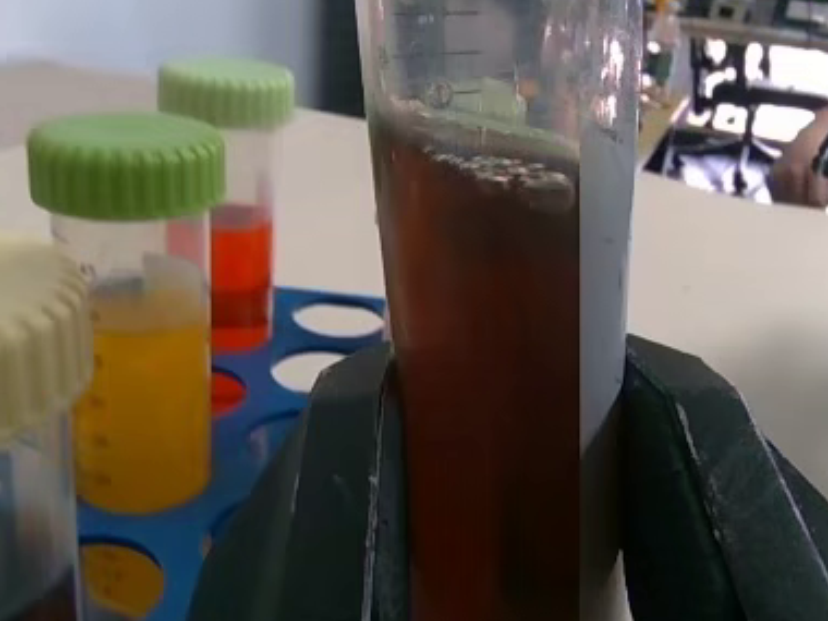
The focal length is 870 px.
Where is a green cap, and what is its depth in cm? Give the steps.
Pixel: (127, 164)
Edges: (28, 172), (224, 161)
Size in pixels = √((224 − 28)² + (172 − 161)²) = 196 px
True size ≈ 3.2 cm
Depth = focal length × true size ÷ size in pixels = 870 × 3.2 ÷ 196 = 14.2 cm
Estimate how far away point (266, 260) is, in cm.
23.6
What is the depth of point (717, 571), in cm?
6.0
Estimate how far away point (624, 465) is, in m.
0.084
